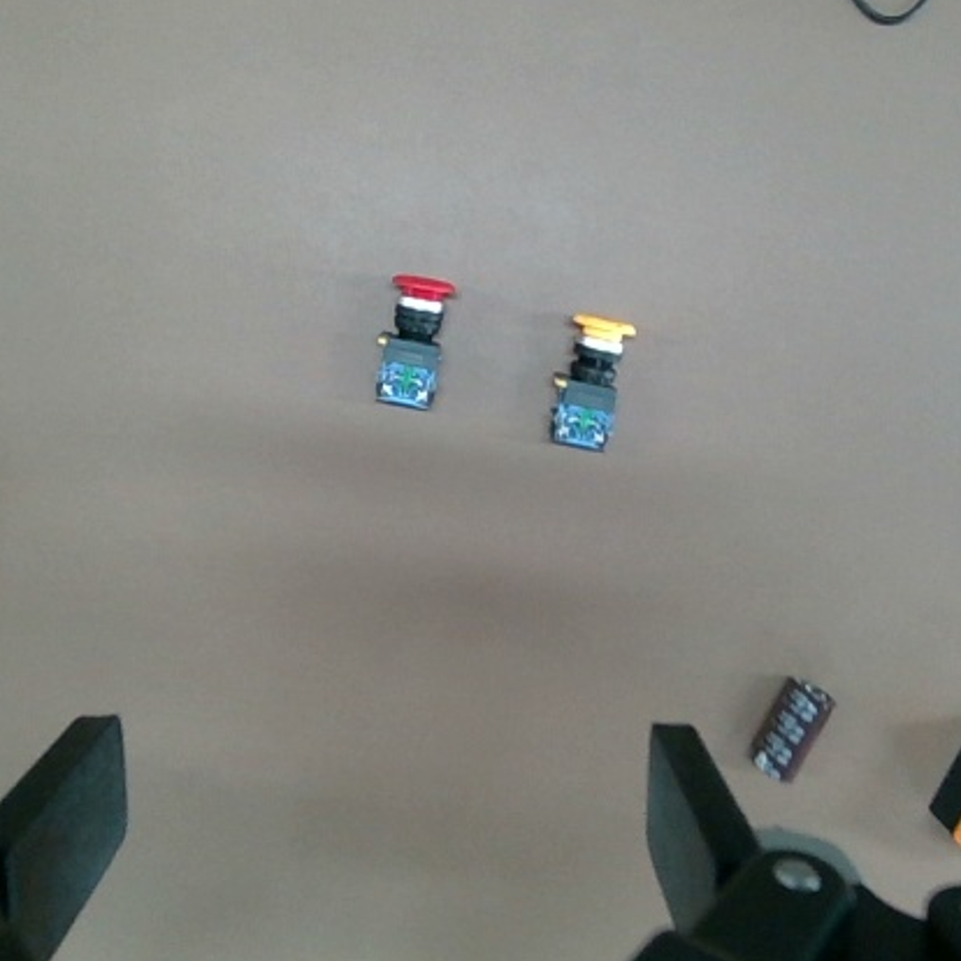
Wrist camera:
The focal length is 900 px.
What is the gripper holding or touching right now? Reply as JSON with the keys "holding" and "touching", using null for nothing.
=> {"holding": null, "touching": null}
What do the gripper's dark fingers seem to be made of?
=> They seem to be made of dark plastic.
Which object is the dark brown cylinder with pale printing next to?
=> It is next to the gripper's right finger.
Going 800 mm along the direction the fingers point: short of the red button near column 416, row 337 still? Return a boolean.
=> False
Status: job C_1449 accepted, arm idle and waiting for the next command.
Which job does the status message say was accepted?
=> The accepted job is C_1449.
